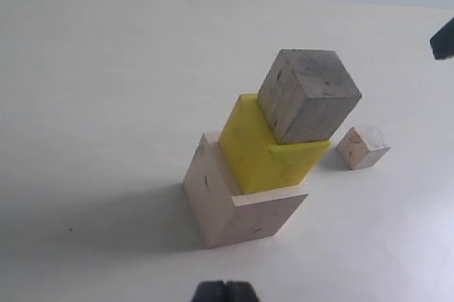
To push the small wooden cube seen at <310, 93> off the farther of the photo's left and right edges, which side of it do I poke, right or left?
Answer:
right
Pushing the small wooden cube seen at <310, 93> leftward: does that bring it nearer the image centre?
Answer:
yes
